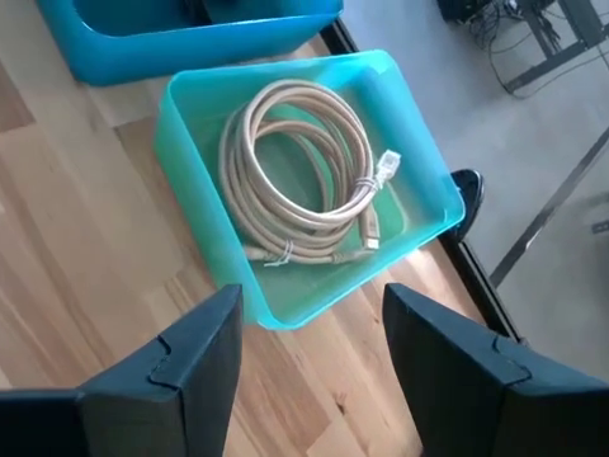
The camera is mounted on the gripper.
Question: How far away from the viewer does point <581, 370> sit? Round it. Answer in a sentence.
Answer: From the lens, point <581, 370> is about 2.27 m away.

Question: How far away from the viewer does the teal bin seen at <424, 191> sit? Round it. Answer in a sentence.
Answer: From the lens, the teal bin seen at <424, 191> is about 0.44 m away.

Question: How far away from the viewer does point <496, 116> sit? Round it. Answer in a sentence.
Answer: From the lens, point <496, 116> is about 2.51 m away.

